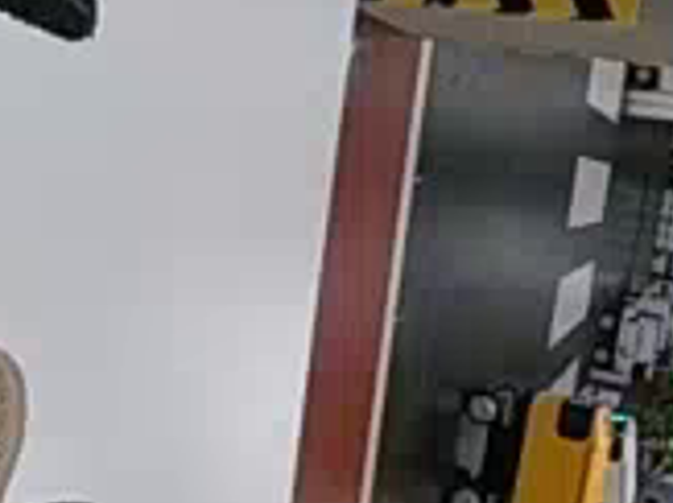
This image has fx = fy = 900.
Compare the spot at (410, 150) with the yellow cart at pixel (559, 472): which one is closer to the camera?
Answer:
The spot at (410, 150).
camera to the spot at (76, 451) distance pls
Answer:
0.41 metres.
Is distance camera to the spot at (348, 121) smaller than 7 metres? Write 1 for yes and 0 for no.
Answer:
1
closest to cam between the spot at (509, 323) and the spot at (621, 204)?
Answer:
The spot at (509, 323).
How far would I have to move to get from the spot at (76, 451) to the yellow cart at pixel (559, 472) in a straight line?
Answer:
4.09 metres.
